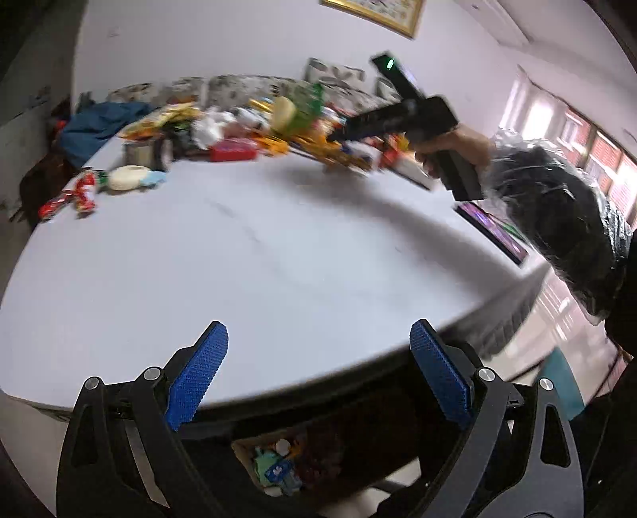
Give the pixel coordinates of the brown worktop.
I don't see any brown worktop in this image.
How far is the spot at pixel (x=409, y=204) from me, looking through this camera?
35.8 cm
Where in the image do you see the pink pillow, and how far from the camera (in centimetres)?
This image doesn't seem to have a pink pillow in it.
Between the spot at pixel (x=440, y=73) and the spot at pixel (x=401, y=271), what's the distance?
289.7 cm
